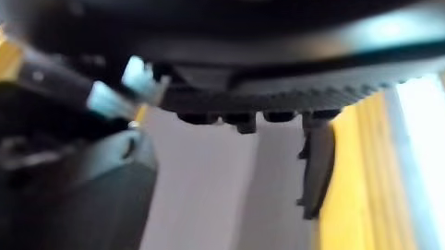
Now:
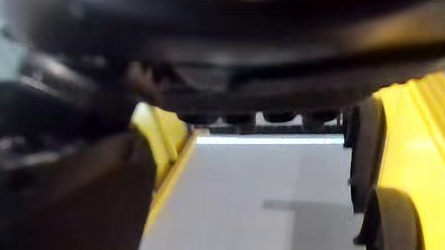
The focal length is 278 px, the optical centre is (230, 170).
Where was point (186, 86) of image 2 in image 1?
on the gripper
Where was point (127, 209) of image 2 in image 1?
on the gripper
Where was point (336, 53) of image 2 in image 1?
on the gripper
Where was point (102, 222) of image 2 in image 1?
on the gripper
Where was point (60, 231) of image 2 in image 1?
on the gripper
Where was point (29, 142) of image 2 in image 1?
on the gripper
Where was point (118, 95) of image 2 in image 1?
on the gripper
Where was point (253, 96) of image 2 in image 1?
on the gripper
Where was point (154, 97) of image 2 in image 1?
on the gripper
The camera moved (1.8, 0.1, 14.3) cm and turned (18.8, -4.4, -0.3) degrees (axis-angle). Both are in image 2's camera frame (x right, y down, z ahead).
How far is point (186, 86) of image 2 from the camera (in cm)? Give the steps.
Same point in image 1: it moves with the camera, so can't triangulate
Depth by eye ≈ 6.2 cm
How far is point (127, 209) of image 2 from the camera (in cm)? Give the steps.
Same point in image 1: it moves with the camera, so can't triangulate
Depth by eye ≈ 7.0 cm
